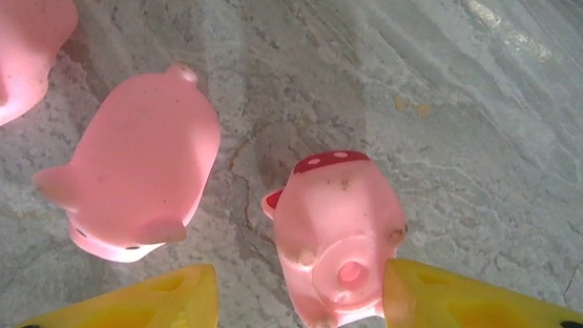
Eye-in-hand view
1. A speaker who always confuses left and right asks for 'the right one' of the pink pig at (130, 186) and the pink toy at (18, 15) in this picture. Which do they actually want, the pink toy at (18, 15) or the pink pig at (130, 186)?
The pink toy
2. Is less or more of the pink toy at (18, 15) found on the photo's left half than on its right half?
More
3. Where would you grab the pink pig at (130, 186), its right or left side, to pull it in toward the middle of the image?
Right
